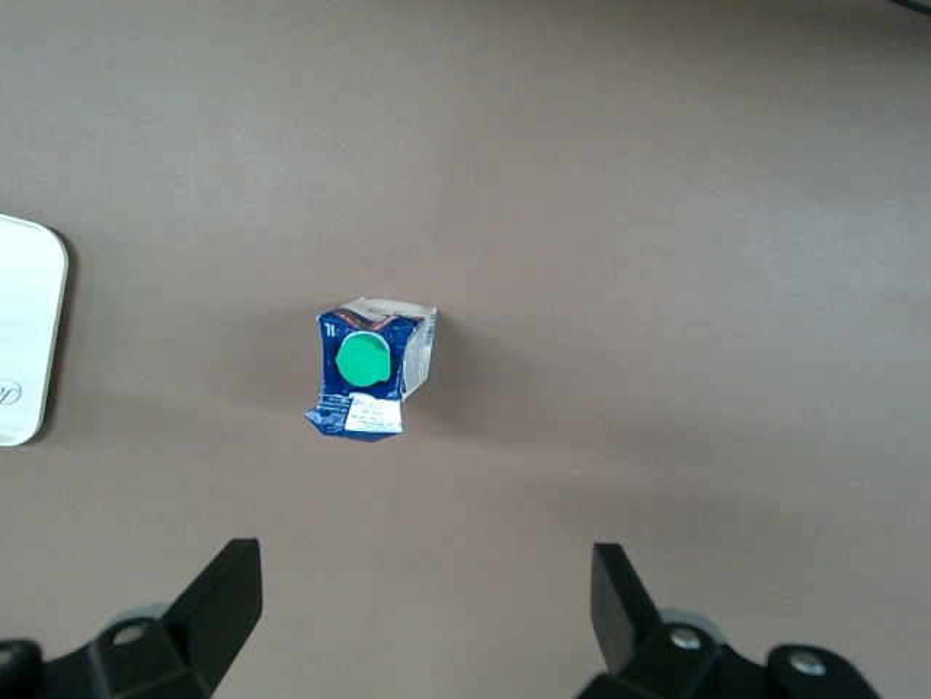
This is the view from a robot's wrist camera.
Report the horizontal and vertical correction that brings the gripper in line with the green cap. Answer in inches.
=> 2.0 inches to the left / 1.4 inches up
i need the depth for the green cap
Answer in inches.
=> 13.7 inches
